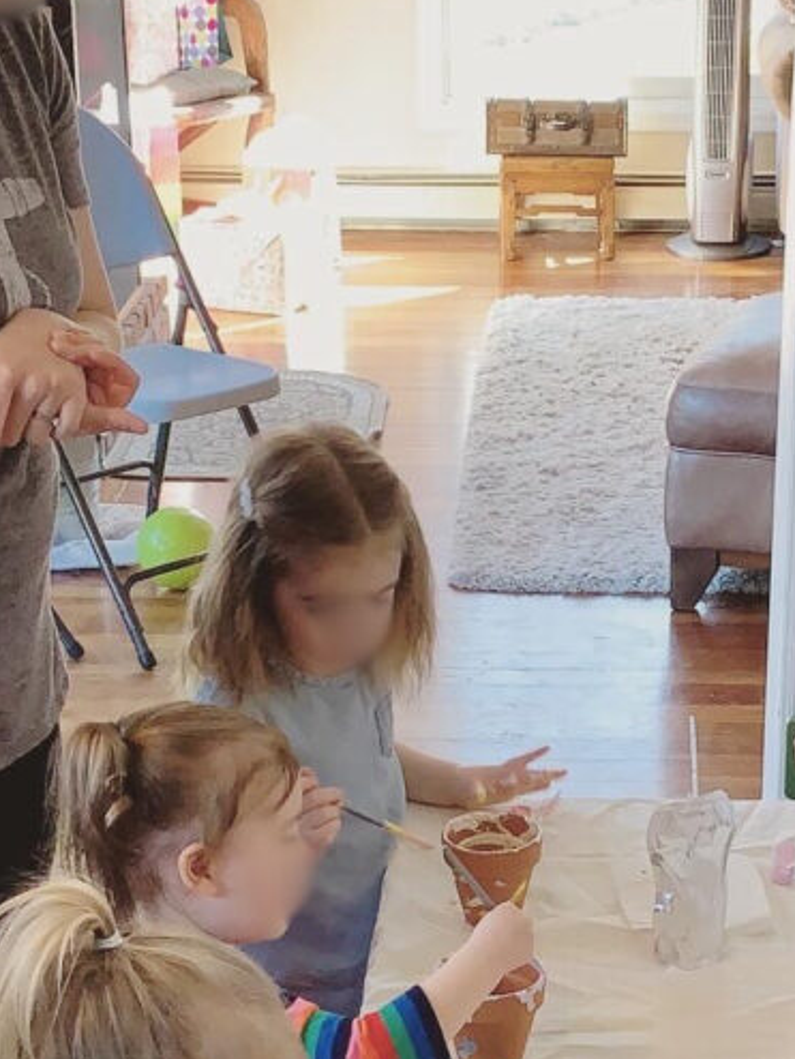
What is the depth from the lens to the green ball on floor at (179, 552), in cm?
444.5
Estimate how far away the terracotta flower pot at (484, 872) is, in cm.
193.8
